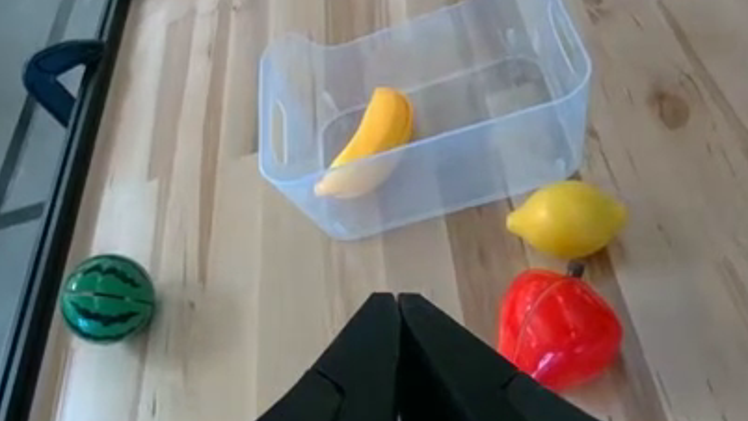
With only rightward moves allowed in the camera's view, which of the yellow banana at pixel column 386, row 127 or the pepper at pixel column 559, row 323 should be moved to close the gap between them? Answer: the yellow banana
Which way, left or right in the image, would the pepper at pixel column 559, row 323 be shoved if the yellow banana were pushed straight into it? Answer: right
Cropping slivers off the image's upper edge, which object is lost sooner, the yellow banana or the pepper at pixel column 559, row 323? Answer: the yellow banana
